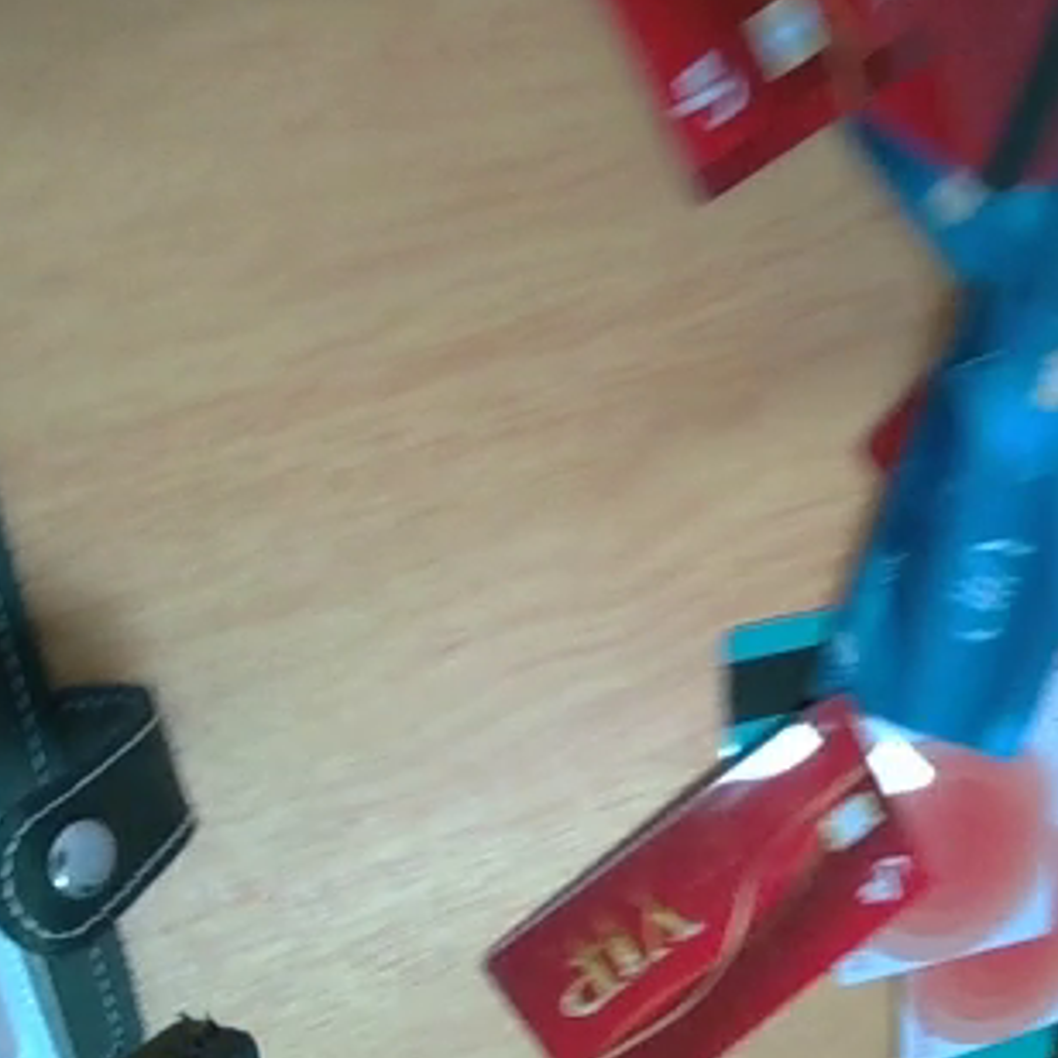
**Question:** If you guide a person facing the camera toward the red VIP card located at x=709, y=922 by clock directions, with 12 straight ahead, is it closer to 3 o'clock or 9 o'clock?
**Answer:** 9 o'clock

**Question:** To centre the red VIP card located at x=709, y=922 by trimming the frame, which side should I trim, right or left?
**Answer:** left

